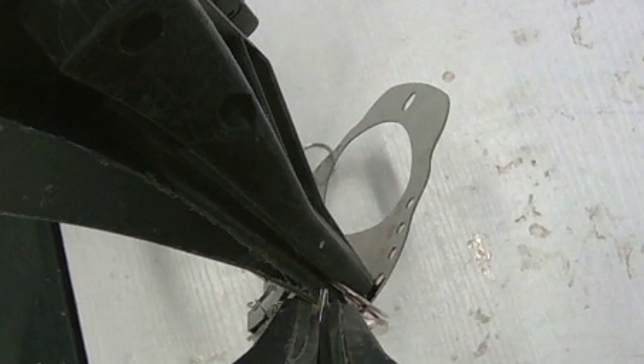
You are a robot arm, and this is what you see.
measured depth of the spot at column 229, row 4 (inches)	6.4
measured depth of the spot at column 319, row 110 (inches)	14.1
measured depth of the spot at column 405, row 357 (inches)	12.6
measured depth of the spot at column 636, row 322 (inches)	12.3
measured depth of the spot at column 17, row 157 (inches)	4.1
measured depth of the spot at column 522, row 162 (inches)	13.4
